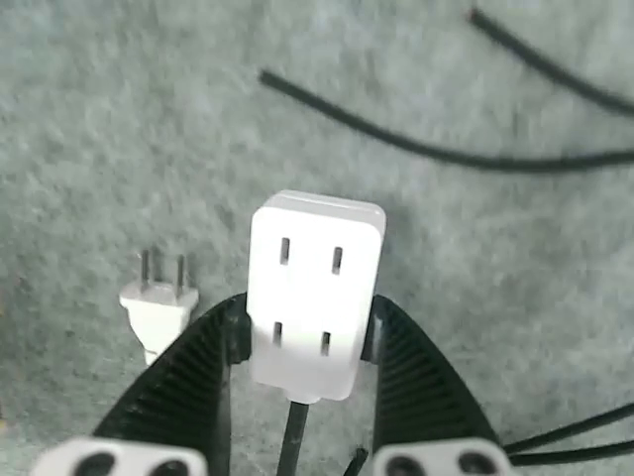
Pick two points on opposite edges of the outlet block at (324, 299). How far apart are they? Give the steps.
Real size ≈ 3.4 cm
Edges: (247, 293), (372, 303)
Size in pixels = √((372 − 247)² + (303 − 293)²) = 125 px
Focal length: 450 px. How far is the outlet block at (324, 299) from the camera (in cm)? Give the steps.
Distance = focal length × real size ÷ size in pixels = 450 × 3.4 ÷ 125 = 12.2 cm
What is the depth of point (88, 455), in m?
0.071
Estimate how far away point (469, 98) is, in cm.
12.3
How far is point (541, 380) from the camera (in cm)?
16.6
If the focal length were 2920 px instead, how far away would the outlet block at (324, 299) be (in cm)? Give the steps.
Distance = focal length × real size ÷ size in pixels = 2920 × 3.4 ÷ 125 = 79.4 cm
